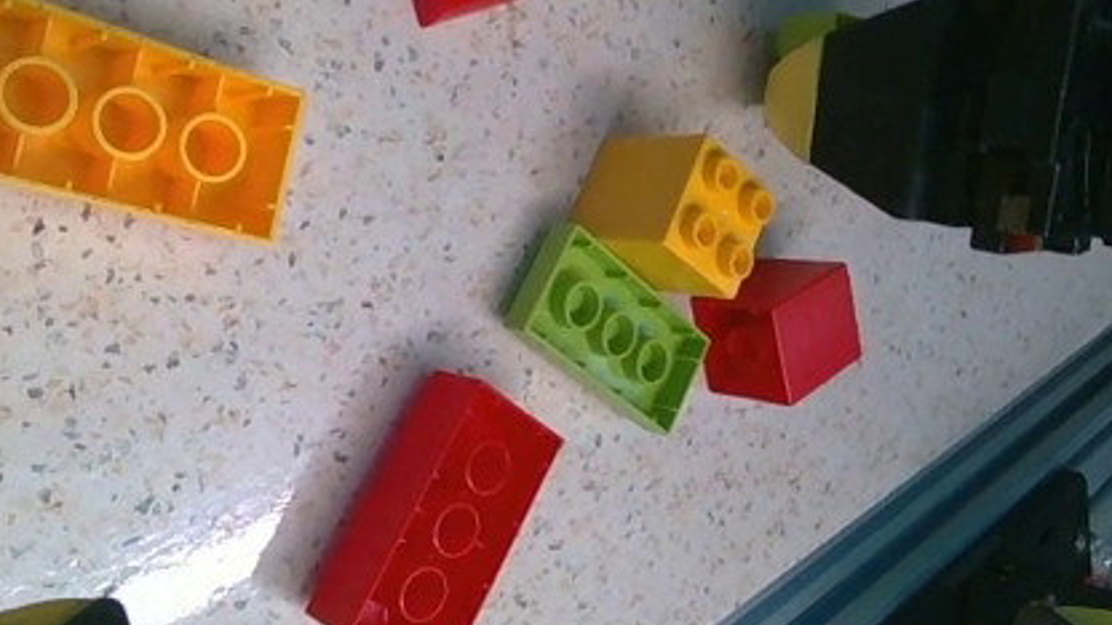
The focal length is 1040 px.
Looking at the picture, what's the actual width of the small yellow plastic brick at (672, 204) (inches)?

Looks like 1.9 inches.

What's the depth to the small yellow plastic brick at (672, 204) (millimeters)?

Around 260 millimeters.

